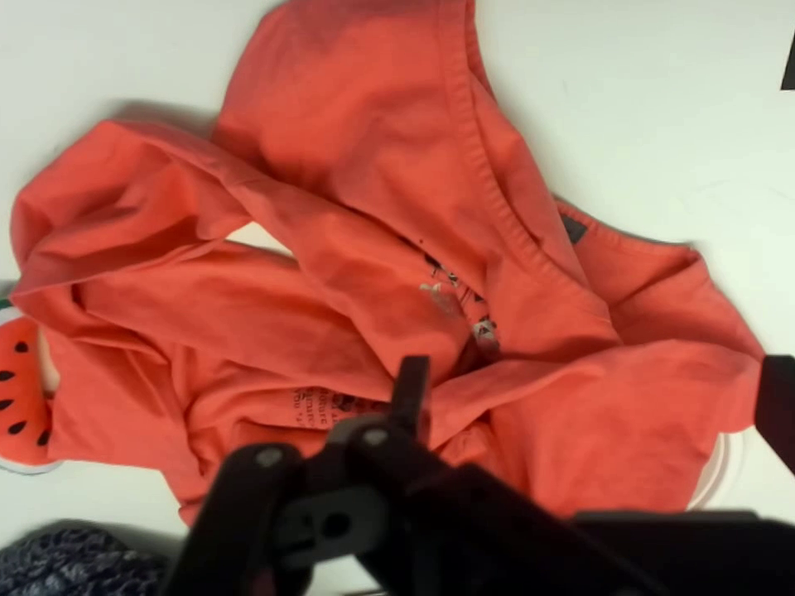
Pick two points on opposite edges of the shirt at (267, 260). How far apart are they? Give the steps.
True size ≈ 37.7 cm
Endpoints: (19, 266), (697, 252)
Size in the image = √((697 - 19)² + (266 - 252)²) = 678 px
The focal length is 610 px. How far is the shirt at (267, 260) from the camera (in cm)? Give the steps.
Depth = focal length × true size / size in the image = 610 × 37.7 / 678 = 33.9 cm
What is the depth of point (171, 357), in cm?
41.0
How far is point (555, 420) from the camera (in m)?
0.33
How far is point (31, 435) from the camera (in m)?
0.42
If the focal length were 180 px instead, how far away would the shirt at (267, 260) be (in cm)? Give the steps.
Depth = focal length × true size / size in the image = 180 × 37.7 / 678 = 10.0 cm
